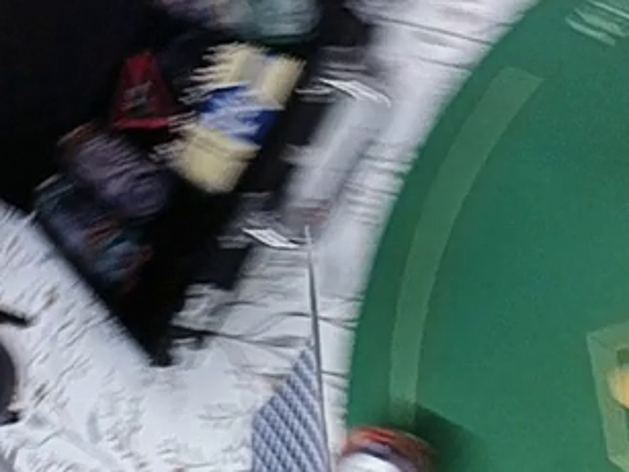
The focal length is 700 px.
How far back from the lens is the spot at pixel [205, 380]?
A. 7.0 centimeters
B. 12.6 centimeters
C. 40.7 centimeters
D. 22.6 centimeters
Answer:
C. 40.7 centimeters
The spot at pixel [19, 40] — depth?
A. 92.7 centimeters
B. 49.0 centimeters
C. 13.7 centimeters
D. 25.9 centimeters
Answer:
B. 49.0 centimeters
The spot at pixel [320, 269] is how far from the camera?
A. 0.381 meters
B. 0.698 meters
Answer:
A. 0.381 meters
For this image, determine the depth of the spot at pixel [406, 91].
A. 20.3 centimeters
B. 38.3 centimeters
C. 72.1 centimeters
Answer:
B. 38.3 centimeters
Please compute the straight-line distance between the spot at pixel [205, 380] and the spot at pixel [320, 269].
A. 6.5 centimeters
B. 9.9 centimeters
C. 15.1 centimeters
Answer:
B. 9.9 centimeters
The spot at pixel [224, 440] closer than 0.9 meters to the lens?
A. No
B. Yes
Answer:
B. Yes
